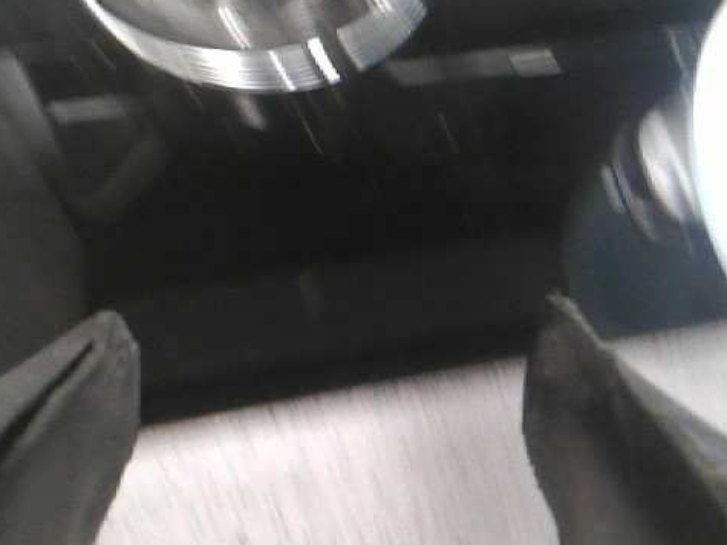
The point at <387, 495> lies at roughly 27.6 centimeters from the camera.
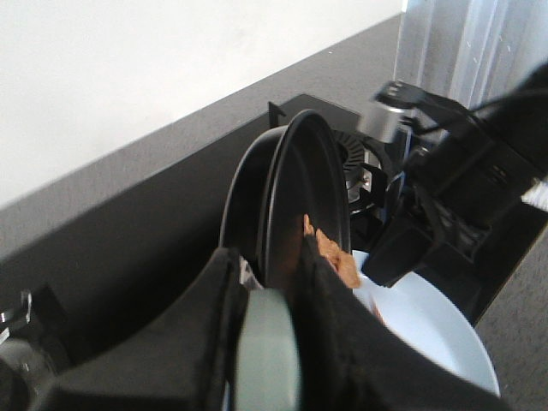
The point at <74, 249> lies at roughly 47.4 centimeters from the camera.
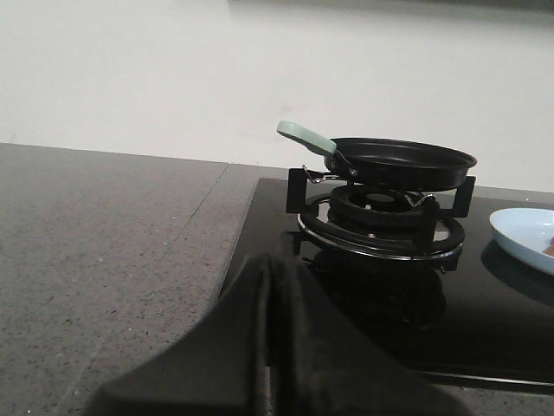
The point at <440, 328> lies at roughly 29.9 centimeters from the camera.
